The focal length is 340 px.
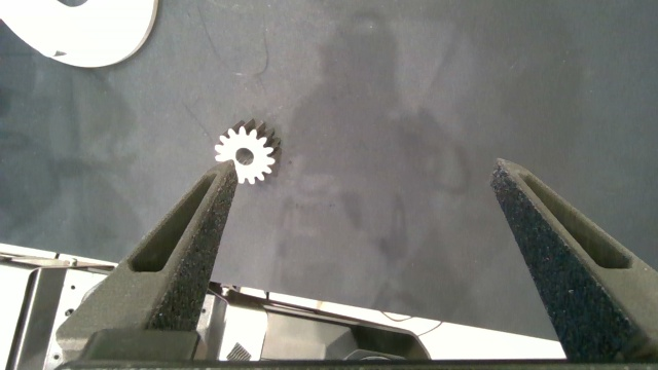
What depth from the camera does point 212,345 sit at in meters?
0.453

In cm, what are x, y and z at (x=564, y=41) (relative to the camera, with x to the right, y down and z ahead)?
(18.1, -11.3, 25.9)

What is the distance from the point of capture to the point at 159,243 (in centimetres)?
8.6

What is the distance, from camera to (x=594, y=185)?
30.4cm

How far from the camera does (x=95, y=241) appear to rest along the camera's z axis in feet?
1.185

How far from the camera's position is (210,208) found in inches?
3.95

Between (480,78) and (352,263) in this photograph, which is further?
(352,263)

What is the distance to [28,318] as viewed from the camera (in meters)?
0.437

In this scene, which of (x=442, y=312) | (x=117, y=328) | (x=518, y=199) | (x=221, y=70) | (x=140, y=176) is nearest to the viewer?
(x=117, y=328)

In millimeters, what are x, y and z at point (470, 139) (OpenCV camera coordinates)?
(121, -41, 294)

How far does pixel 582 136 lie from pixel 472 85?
0.357 feet

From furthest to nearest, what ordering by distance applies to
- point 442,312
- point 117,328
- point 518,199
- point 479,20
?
point 442,312, point 479,20, point 518,199, point 117,328

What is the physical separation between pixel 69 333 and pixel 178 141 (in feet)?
0.896

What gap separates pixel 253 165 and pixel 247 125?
3.6cm

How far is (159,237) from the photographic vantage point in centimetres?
8.7

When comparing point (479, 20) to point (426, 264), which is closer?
point (479, 20)

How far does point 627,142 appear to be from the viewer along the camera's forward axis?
28.7cm

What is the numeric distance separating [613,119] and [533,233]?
263 mm

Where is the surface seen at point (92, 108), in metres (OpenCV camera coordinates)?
(-0.220, -0.070, 0.302)

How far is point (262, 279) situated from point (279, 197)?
0.104 metres

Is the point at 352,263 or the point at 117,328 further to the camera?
the point at 352,263

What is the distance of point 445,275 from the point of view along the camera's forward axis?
354 millimetres

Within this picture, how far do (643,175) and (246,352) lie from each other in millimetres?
479
